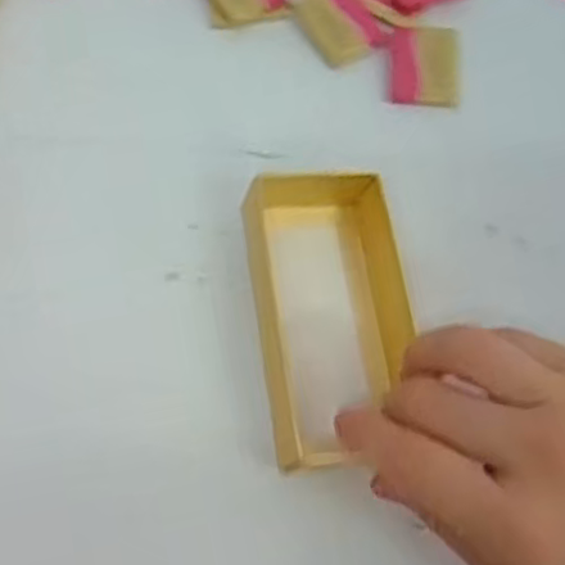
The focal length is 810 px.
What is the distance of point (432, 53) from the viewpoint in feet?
1.263

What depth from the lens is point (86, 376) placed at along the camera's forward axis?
1.089ft

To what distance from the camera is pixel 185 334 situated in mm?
341

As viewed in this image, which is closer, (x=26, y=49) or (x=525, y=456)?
(x=525, y=456)

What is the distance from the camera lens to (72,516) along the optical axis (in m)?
0.320

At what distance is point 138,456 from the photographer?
327 mm

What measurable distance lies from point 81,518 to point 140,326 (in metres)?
0.080

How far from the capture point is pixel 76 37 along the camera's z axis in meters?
0.390

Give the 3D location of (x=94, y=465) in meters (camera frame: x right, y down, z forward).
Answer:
(-0.076, 0.074, 0.325)

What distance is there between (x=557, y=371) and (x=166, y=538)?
160 millimetres

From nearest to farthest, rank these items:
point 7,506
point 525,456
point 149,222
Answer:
point 525,456
point 7,506
point 149,222

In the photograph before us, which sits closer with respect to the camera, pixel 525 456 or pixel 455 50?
pixel 525 456

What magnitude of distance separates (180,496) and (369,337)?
0.329ft

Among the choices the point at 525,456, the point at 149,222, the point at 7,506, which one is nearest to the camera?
the point at 525,456

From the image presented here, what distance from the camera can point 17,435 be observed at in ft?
1.065

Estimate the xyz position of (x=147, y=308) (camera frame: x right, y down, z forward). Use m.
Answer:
(-0.058, 0.011, 0.345)

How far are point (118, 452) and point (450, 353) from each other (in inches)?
5.51

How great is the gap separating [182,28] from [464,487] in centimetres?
25.4

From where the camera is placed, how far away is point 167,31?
0.392 m

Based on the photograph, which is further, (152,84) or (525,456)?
(152,84)

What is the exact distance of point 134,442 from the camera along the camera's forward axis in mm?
328

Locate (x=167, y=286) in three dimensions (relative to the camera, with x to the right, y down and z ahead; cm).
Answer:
(-5.0, 0.2, 34.9)

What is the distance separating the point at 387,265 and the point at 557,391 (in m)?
0.091
